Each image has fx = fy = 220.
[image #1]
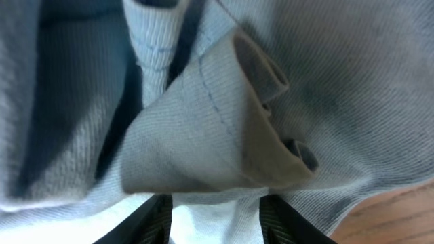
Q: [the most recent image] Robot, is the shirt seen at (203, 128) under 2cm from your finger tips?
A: No.
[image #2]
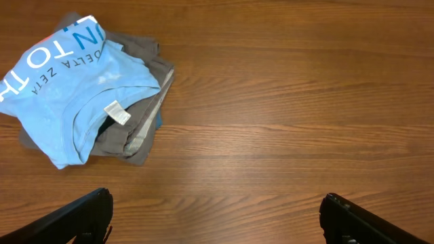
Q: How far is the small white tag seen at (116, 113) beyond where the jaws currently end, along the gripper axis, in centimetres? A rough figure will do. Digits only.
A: 31
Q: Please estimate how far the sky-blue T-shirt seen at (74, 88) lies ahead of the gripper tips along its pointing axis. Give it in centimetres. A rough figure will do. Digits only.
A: 30
